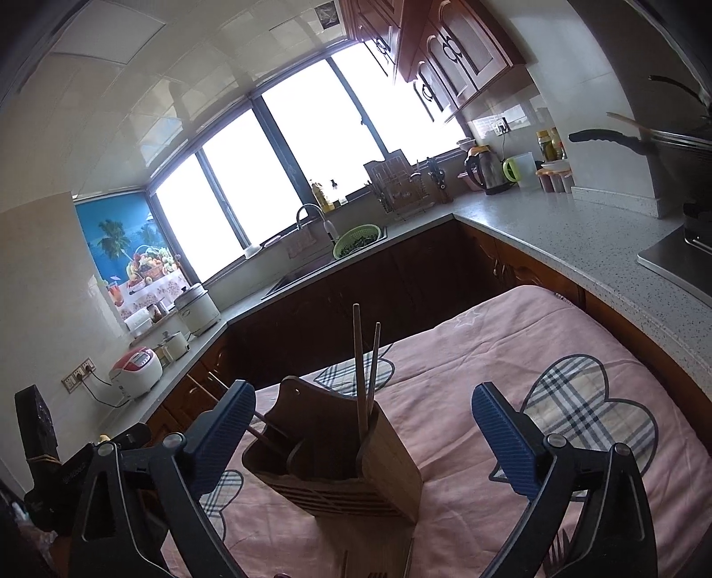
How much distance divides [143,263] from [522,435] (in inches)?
98.69

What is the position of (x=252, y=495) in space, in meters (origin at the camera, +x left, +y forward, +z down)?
(0.177, 0.341, 0.309)

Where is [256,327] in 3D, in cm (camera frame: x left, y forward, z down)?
(62.2, 154.3, 13.2)

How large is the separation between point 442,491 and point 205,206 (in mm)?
2522

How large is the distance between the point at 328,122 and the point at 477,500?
7.219 feet

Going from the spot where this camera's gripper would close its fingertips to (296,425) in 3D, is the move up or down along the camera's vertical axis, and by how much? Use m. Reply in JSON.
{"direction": "down", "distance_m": 0.093}

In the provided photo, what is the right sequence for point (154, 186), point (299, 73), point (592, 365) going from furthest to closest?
1. point (154, 186)
2. point (299, 73)
3. point (592, 365)

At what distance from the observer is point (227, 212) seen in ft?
6.62

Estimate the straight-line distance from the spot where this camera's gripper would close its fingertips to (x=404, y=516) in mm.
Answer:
202

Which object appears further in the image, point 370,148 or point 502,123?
point 370,148

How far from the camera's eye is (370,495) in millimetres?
197

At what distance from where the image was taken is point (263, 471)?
0.24 metres

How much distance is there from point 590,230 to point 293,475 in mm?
699

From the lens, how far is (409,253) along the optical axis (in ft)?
4.35

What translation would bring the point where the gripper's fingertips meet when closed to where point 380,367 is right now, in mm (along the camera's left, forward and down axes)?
(-35, 387, 85)

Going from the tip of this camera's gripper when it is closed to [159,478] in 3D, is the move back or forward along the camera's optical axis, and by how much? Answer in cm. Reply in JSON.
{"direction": "back", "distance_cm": 8.3}

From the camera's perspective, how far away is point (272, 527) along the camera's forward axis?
273 millimetres

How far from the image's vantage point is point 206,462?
65 mm

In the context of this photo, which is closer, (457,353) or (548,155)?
(457,353)

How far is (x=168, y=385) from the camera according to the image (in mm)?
991

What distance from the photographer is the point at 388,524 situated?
9.14 inches

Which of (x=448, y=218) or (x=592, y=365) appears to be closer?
(x=592, y=365)

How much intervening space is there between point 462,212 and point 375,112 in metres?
1.19

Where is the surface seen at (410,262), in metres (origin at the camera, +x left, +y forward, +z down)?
(-0.246, 1.341, -0.212)

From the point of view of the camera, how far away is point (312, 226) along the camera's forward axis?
1834 mm

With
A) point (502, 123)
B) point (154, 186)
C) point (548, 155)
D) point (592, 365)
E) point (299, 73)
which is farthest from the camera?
point (154, 186)

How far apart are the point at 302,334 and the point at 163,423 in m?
0.92
